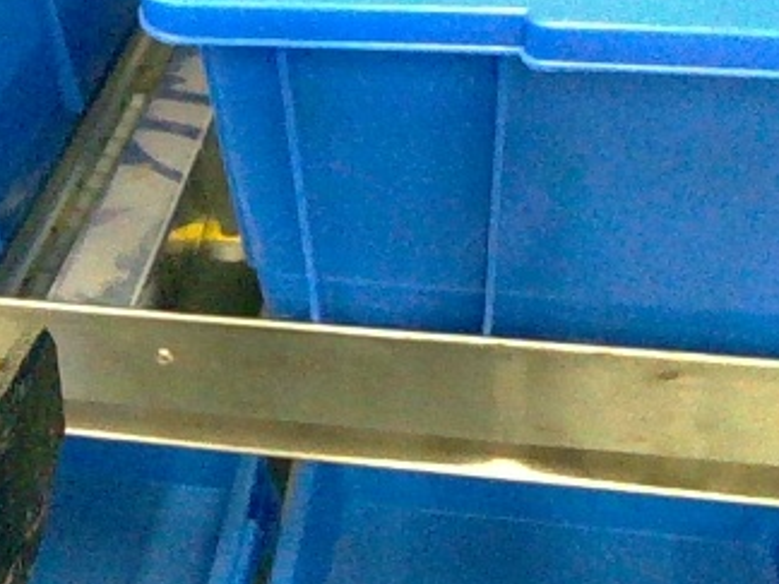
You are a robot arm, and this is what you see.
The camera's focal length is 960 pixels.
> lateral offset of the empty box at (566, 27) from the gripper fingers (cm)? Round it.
right 4 centimeters
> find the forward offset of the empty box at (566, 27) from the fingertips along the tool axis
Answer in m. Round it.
approximately 0.16 meters
